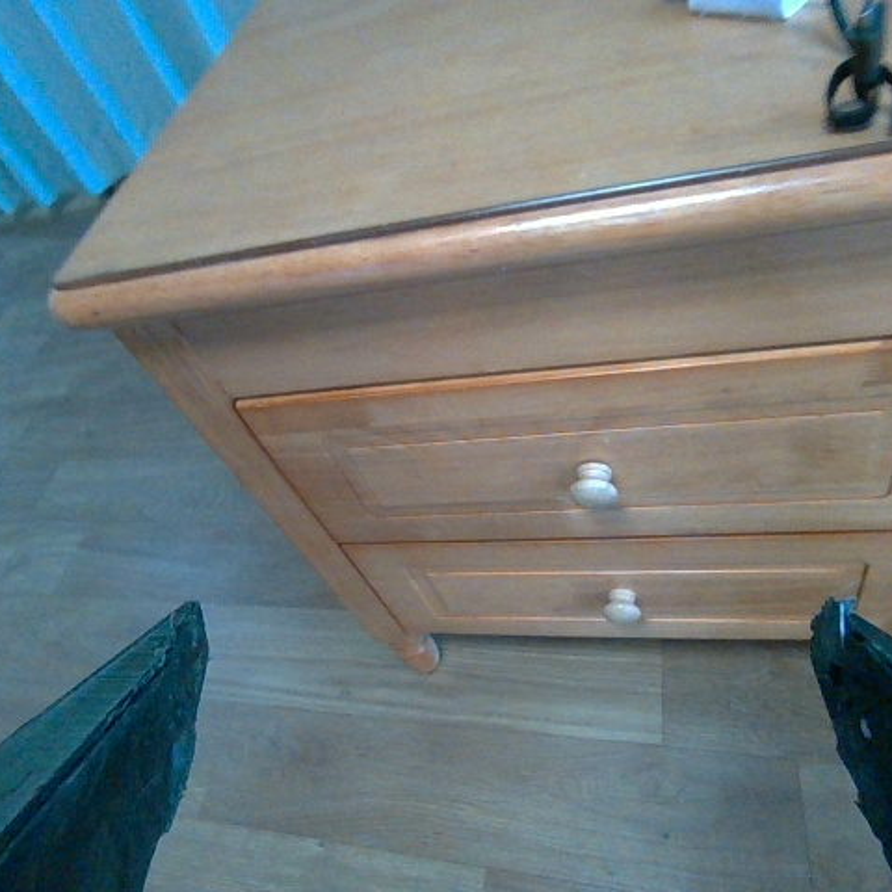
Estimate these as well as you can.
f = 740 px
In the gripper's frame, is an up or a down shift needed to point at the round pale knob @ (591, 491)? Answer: Down.
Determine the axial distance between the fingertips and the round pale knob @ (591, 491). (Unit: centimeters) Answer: 24.7 centimeters.
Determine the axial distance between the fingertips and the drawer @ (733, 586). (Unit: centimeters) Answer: 29.9 centimeters.
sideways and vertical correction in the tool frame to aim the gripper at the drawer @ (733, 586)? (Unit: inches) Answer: 7.3 inches right / 9.6 inches down.
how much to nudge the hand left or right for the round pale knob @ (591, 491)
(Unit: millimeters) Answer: 73 millimeters right.
